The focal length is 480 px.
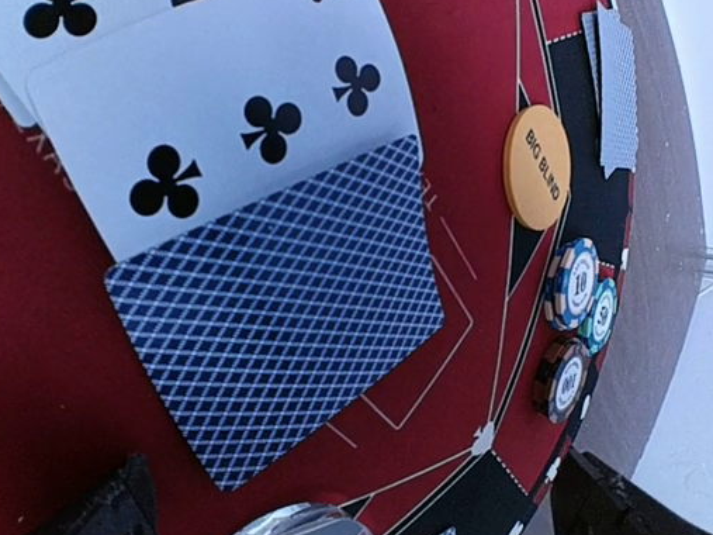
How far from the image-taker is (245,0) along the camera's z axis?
8.9cm

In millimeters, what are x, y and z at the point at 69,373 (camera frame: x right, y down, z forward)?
(-57, 22, 82)

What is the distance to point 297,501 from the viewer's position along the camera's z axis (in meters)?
0.125

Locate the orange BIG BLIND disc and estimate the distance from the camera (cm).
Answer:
[537, 168], 16.9 cm

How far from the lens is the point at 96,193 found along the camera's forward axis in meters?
0.078

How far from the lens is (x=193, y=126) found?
8.7cm

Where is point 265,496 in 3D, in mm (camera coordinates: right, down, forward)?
(-24, 62, 117)

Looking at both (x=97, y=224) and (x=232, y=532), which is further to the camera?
(x=232, y=532)

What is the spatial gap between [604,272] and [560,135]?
3.76 inches

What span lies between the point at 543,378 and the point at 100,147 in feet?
0.626

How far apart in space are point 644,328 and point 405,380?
0.273 m

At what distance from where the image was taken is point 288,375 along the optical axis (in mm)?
114

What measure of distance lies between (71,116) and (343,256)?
0.071m

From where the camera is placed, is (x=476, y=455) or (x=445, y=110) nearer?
(x=445, y=110)

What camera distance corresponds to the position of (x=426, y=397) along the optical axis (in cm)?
15.2

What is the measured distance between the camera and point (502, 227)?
0.165 m

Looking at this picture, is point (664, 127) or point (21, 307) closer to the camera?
point (21, 307)

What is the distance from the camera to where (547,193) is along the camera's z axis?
0.577 ft
